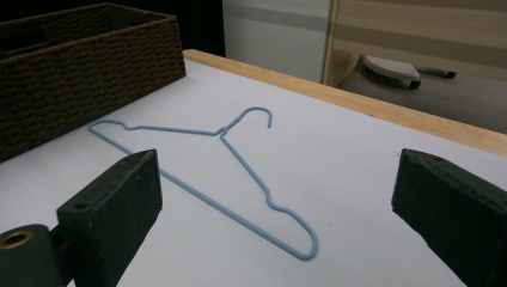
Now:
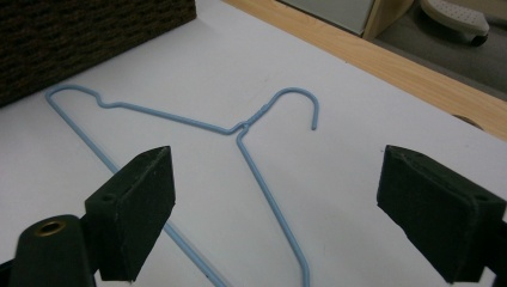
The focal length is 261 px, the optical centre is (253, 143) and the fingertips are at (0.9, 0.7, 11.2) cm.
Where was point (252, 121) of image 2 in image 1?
[230, 126]
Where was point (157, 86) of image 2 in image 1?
[163, 115]
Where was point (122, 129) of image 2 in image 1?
[144, 140]
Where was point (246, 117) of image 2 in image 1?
[225, 124]
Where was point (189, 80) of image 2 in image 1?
[185, 110]
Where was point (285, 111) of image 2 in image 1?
[250, 120]
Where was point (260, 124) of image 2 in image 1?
[234, 128]
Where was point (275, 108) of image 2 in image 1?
[244, 118]
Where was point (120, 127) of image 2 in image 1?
[142, 139]
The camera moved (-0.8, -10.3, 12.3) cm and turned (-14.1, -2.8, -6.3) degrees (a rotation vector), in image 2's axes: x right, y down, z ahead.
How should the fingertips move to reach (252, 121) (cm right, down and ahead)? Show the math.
Same point in image 1: (230, 126)
Lens distortion: small
With the camera's turn undone = (230, 126) rotated by (14.1, 2.8, 6.3) degrees = (248, 57)
Disparity in y = 57 − 121 = -64 px
Pixels from centre = 57 − 143 = -86 px
Depth = (focal length × move down − pixels from centre × move ahead) / disparity = (261 × (-10.3) − (-86) × 12.3) / (-64) = (-2688.3 − (-1057.8)) / (-64) = -1630.5 / (-64) = 25.5 cm
Right of the camera = (x − centre x) × depth / focal length = (252 − 253) × 25.5 / 261 = -0.1 cm
Down from the camera = (y − centre y) × depth / focal length = (121 − 143) × 25.5 / 261 = -2.1 cm
Offset = (right, down, depth) − fingertips = (-0.1, -2.1, 25.5) − (0.9, 0.7, 11.2) = (-1.0, -2.8, 14.3) cm
Would closing now pinch that exact spot? no
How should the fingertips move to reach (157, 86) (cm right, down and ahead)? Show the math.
Same point in image 1: (163, 115)
Lens distortion: small
With the camera's turn undone = (163, 115) rotated by (14.1, 2.8, 6.3) degrees = (179, 38)
Disparity in y = 38 − 86 = -48 px
Pixels from centre = 38 − 143 = -105 px
Depth = (focal length × move down − pixels from centre × move ahead) / disparity = (261 × (-10.3) − (-105) × 12.3) / (-48) = (-2688.3 − (-1291.5)) / (-48) = -1396.8 / (-48) = 29.1 cm
Right of the camera = (x − centre x) × depth / focal length = (157 − 253) × 29.1 / 261 = -10.7 cm
Down from the camera = (y − centre y) × depth / focal length = (86 − 143) × 29.1 / 261 = -6.4 cm
Offset = (right, down, depth) − fingertips = (-10.7, -6.4, 29.1) − (0.9, 0.7, 11.2) = (-11.6, -7.1, 17.9) cm
Would closing now pinch that exact spot? no
